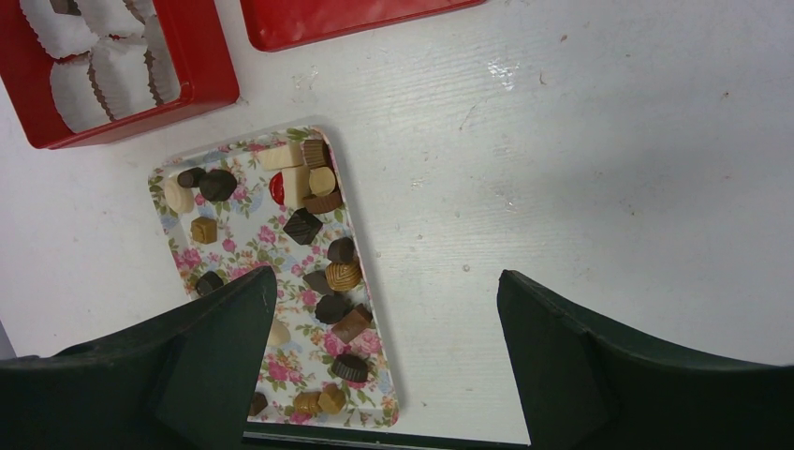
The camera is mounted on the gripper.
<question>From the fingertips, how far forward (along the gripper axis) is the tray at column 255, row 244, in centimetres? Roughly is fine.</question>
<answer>16 centimetres</answer>
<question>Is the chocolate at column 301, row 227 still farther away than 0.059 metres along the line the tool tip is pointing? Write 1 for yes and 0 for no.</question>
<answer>1</answer>
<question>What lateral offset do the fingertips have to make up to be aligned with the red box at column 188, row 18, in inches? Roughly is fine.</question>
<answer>left: 6 inches</answer>
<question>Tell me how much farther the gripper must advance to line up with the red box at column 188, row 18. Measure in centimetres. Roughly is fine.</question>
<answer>24 centimetres</answer>
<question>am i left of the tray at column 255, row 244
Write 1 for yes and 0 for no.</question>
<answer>0</answer>
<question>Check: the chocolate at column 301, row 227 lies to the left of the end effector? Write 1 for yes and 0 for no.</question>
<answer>1</answer>
